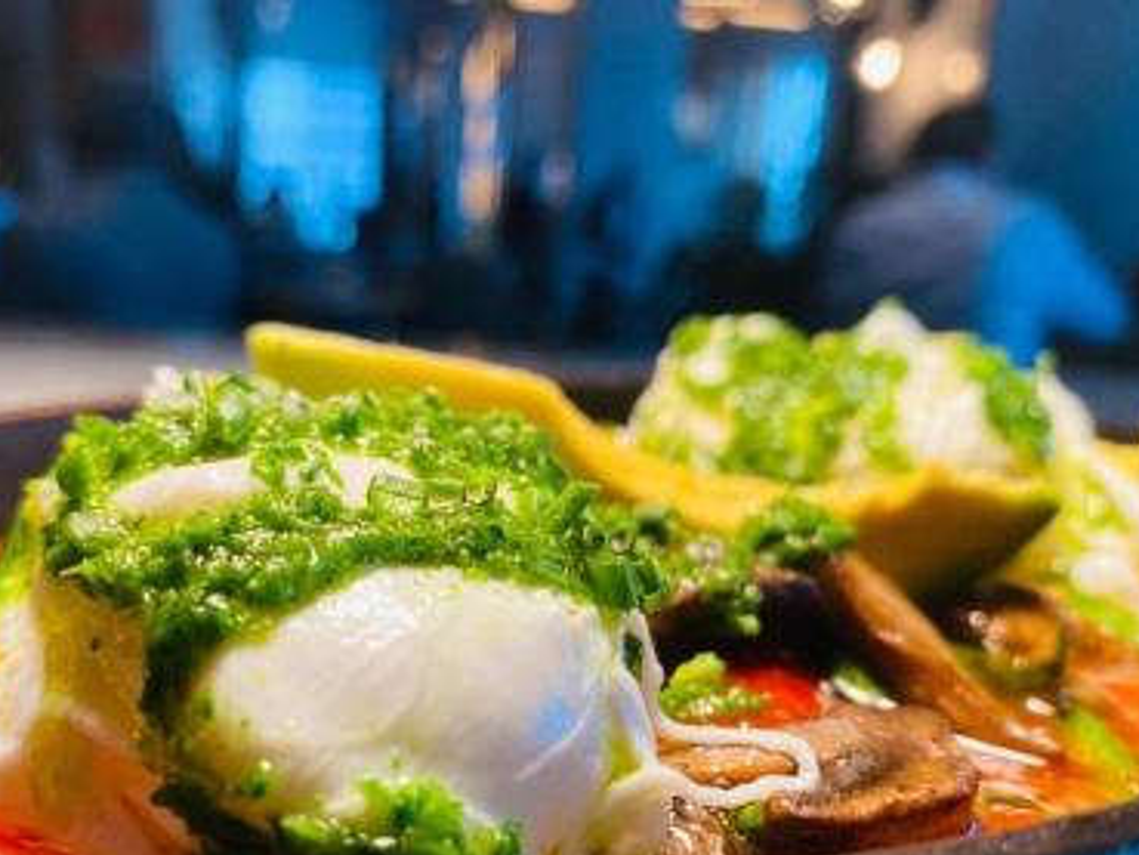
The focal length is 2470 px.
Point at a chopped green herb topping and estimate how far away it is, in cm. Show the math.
Pixel: (310, 510)
Endpoints: (44, 523), (631, 517)
Size in the image = sqrt((631 - 44)^2 + (523 - 517)^2) = 587 px
Physical size ≈ 5.0 cm
Depth = focal length * physical size / size in the image = 2470 * 5.0 / 587 = 21.0 cm
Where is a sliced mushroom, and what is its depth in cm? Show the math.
Pixel: (853, 785)
Endpoints: (680, 813), (973, 770)
Size in the image = sqrt((973 - 680)^2 + (813 - 770)^2) = 296 px
Physical size ≈ 2.7 cm
Depth = focal length * physical size / size in the image = 2470 * 2.7 / 296 = 22.5 cm
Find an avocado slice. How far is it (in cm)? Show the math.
Pixel: (884, 517)
Endpoints: (248, 344), (1026, 541)
Size in the image = sqrt((1026 - 248)^2 + (541 - 344)^2) = 803 px
Physical size ≈ 9.8 cm
Depth = focal length * physical size / size in the image = 2470 * 9.8 / 803 = 30.1 cm
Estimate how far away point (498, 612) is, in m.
0.198
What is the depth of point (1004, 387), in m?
0.326
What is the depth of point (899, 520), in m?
0.298
